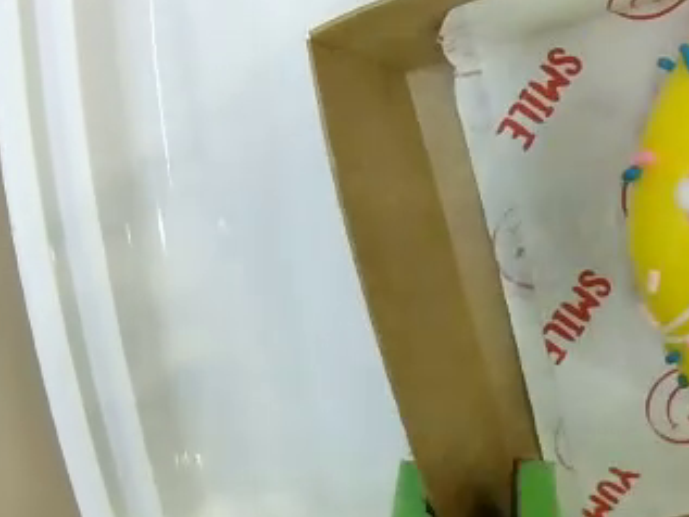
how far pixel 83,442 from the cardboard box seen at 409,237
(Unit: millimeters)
Approximately 74 millimeters.
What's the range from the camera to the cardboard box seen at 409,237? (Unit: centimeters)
That's 13.2 centimeters.
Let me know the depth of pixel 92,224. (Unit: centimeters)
About 13.8 centimeters from the camera.
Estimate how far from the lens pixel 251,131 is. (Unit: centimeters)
It's about 14.8 centimeters away.
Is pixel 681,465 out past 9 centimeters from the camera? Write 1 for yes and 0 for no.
1
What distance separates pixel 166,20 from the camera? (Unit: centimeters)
Its depth is about 14.2 centimeters.
